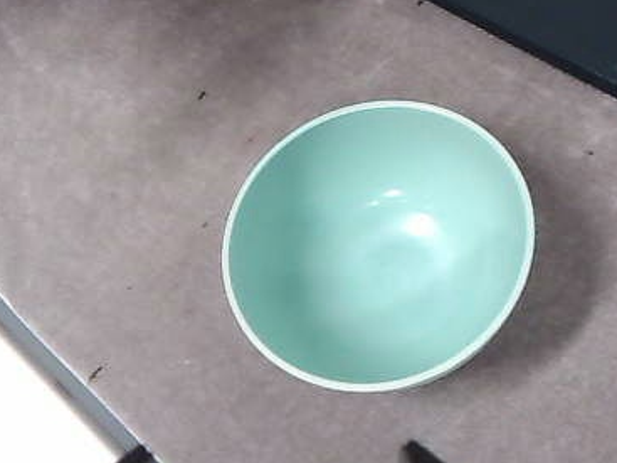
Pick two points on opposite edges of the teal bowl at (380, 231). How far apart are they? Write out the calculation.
True size ≈ 11.2 cm
Edge pixels: (224, 246), (532, 246)
Size in pixels = 532 − 224 = 308 px
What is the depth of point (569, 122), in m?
0.337
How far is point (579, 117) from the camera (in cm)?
33.7
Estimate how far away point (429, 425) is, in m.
0.314
